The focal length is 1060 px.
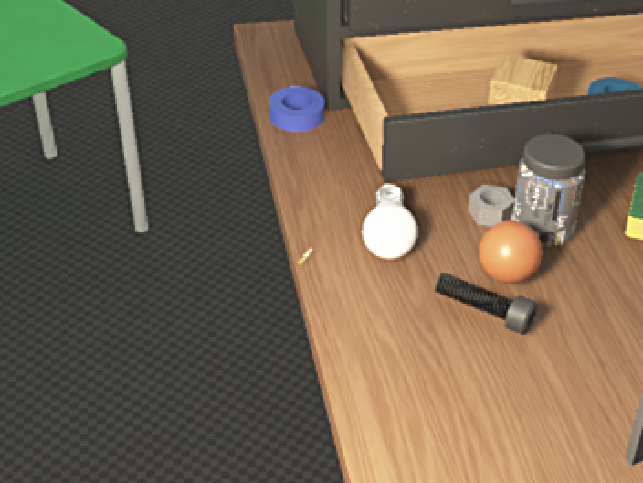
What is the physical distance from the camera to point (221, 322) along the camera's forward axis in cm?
224.2

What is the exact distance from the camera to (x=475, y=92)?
3.843 ft

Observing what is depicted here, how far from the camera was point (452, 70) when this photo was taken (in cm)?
120.2

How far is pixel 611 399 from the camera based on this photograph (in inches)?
33.02

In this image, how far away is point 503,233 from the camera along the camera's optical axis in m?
0.92

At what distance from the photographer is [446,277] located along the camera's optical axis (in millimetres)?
920

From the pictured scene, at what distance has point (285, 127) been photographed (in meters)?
1.14

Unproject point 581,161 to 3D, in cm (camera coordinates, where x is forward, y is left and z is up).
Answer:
(93.5, -23.4, 7.2)

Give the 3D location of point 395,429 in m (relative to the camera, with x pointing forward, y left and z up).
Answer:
(0.821, -0.057, -0.145)

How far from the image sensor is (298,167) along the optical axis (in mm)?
1089

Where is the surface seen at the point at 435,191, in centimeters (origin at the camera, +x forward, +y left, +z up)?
(105.8, -11.4, 5.0)

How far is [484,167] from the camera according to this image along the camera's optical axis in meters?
1.06
